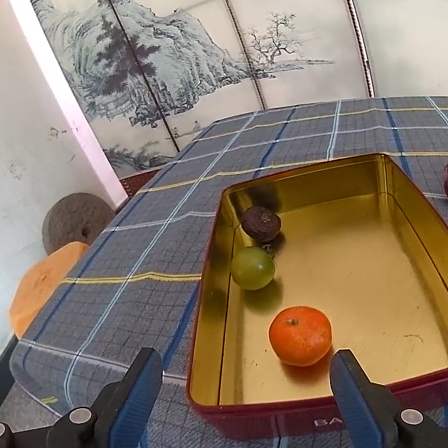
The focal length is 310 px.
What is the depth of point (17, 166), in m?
1.202
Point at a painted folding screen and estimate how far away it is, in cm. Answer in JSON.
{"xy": [293, 28], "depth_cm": 82.2}
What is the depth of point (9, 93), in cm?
106.1
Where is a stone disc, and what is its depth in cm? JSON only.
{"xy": [76, 229], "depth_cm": 147.0}
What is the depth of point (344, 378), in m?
0.096
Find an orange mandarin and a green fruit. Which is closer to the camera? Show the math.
Orange mandarin: pixel (299, 336), depth: about 18.4 cm
Green fruit: pixel (252, 268), depth: about 24.6 cm
Comparison: 18.4 < 24.6
Closer: orange mandarin
